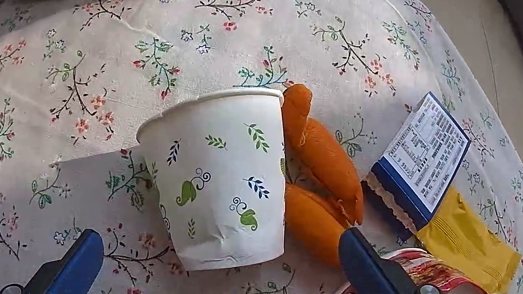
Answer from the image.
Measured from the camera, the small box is 15.9 centimetres away.
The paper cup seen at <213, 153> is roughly 6.4 centimetres across.
